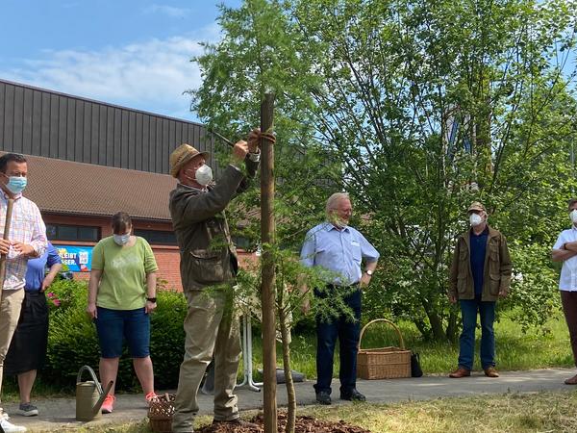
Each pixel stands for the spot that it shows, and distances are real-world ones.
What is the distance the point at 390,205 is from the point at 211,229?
5.77 meters

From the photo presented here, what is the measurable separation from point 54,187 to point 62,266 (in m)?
21.2

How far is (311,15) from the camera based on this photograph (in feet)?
34.7

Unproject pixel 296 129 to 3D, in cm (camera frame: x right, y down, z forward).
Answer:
(5, -54, 469)

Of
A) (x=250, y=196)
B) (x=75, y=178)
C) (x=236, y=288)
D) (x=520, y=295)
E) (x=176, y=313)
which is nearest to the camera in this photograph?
(x=236, y=288)

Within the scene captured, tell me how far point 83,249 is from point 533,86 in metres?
19.4

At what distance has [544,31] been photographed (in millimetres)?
9966

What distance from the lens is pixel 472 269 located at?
829 centimetres

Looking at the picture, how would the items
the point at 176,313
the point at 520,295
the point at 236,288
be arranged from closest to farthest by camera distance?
the point at 236,288 < the point at 176,313 < the point at 520,295

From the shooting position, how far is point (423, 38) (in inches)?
400

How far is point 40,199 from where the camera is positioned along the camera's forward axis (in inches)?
1001

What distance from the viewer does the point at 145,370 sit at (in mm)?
6022

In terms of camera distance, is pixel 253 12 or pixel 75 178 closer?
pixel 253 12

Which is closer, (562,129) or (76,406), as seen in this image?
(76,406)

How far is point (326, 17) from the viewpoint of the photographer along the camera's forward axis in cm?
1065

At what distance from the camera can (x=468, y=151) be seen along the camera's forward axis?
407 inches

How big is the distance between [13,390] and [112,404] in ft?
4.22

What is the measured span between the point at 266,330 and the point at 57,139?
28.1 m

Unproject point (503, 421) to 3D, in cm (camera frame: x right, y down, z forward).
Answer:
(153, 146, 541)

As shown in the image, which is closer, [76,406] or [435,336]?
[76,406]

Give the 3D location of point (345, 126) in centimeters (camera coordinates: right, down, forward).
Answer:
(82, -129, 1083)

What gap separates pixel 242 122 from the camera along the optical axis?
18.9 feet

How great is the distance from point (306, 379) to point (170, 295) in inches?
65.5
